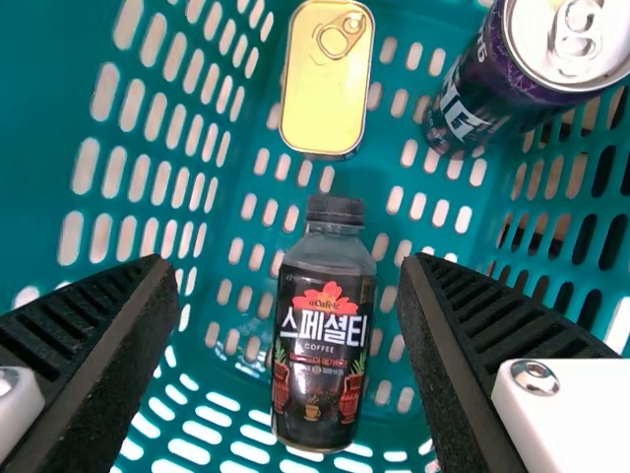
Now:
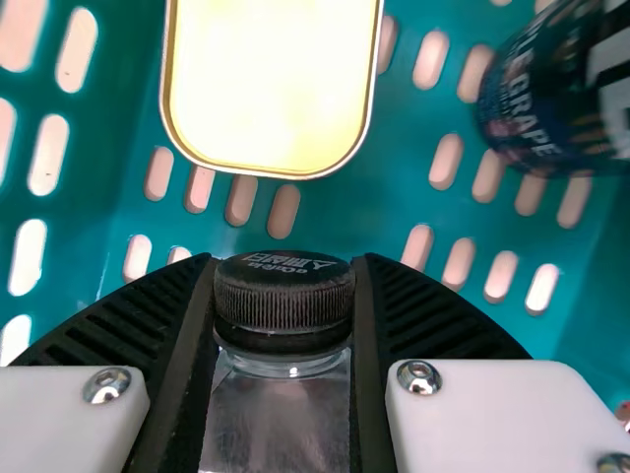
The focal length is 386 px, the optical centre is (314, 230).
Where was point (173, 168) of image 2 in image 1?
[270, 157]
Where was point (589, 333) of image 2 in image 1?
[484, 239]
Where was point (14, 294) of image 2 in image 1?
[204, 211]
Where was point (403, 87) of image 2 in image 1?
[386, 117]
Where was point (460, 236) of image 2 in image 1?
[417, 191]
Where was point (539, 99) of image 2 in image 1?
[435, 119]
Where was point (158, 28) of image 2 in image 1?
[264, 91]
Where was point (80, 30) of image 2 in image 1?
[239, 95]
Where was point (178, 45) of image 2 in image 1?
[286, 102]
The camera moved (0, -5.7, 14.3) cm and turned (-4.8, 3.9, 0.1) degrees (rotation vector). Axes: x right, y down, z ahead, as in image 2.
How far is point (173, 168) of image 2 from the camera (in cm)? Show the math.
Same point in image 1: (270, 157)
Lens distortion: small
Without the rotation = (270, 157) rotated by (4.8, -3.9, -0.1) degrees = (242, 122)
Shift in x = 242 - 173 = 69 px
Pixels from centre = 242 - 314 = -72 px
Depth = (focal length · move right - pixels from centre · move ahead) / shift = (386 · 0 - (-72) · 14.3) / 69 = (0 - (-1029.6)) / 69 = 1029.6 / 69 = 14.9 cm
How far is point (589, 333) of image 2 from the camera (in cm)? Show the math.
Same point in image 1: (484, 239)
Lens distortion: small
Without the rotation = (484, 239) rotated by (4.8, -3.9, -0.1) degrees = (454, 207)
Shift in x = 454 - 589 = -135 px
Pixels from centre = 454 - 314 = 140 px
Depth = (focal length · move right - pixels from centre · move ahead) / shift = (386 · 0 - 140 · 14.3) / (-135) = (0 - 2002) / (-135) = -2002 / (-135) = 14.8 cm
